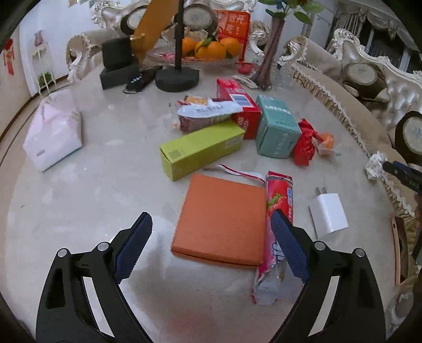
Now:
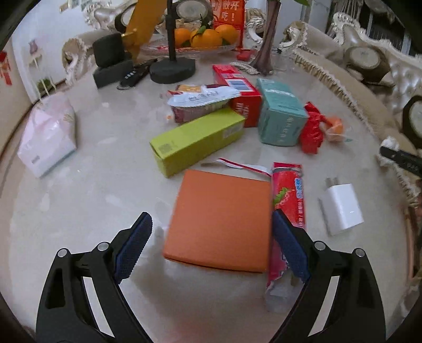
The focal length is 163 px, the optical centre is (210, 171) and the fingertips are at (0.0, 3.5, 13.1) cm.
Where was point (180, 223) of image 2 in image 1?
[187, 220]
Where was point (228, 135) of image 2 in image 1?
[229, 146]
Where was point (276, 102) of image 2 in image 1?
[274, 118]
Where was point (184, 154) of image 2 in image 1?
[190, 160]
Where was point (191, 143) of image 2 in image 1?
[198, 151]
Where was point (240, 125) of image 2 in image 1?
[241, 137]
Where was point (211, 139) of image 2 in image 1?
[215, 149]
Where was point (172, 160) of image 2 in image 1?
[179, 165]
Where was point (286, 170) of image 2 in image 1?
[279, 179]
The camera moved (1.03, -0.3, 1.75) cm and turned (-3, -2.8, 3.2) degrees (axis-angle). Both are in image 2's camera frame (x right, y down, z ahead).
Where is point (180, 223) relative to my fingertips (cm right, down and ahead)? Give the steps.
Same point in image 1: (187, 220)
Lens distortion: small
Without the rotation = (187, 220) rotated by (3, 2.8, -3.2) degrees = (198, 212)
Shift in x = 198 - 180 = 18 px
Pixels from centre = 198 - 210 = -12 px
Depth = (focal length * move right - pixels from centre * move ahead) / shift = (163 * 1.03 - (-12) * 1.75) / 18 = (167.89 - (-21)) / 18 = 188.89 / 18 = 10.5 cm
Right of the camera ≈ -2.1 cm
Down from the camera ≈ 3.5 cm
From the fingertips = (right, down, depth) - fingertips = (-2.1, 3.5, 10.5) - (0.0, 3.5, 13.1) = (-2.1, 0.0, -2.6) cm
Between the fingers? maybe
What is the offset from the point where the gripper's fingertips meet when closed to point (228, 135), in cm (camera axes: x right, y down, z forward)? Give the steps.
Same point in image 1: (229, 146)
Lens distortion: small
Without the rotation = (229, 146) rotated by (3, 2.8, -3.2) degrees = (236, 136)
Shift in x = 236 - 228 = 8 px, too small to triangulate
Estimated depth ≈ 16.3 cm
Right of the camera = (x - centre x) * depth / focal length = (228 - 210) * 16.3 / 163 = 1.8 cm
Down from the camera = (y - centre y) * depth / focal length = (135 - 171) * 16.3 / 163 = -3.6 cm
From the fingertips = (right, down, depth) - fingertips = (1.8, -3.6, 16.3) - (0.0, 3.5, 13.1) = (1.8, -7.1, 3.2) cm
Between the fingers? no
